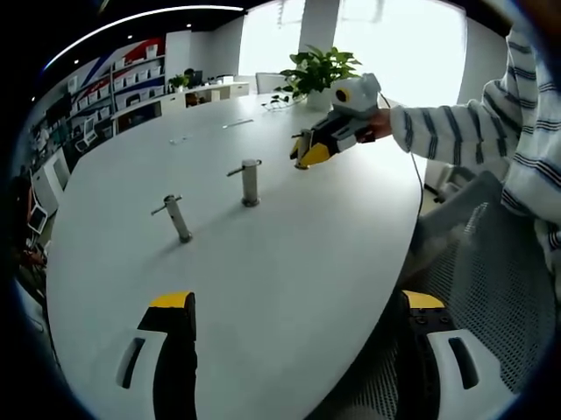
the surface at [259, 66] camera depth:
273.8 cm
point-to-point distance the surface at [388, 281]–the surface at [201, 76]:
388.9 cm
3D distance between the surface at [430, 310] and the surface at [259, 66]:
402.5 cm
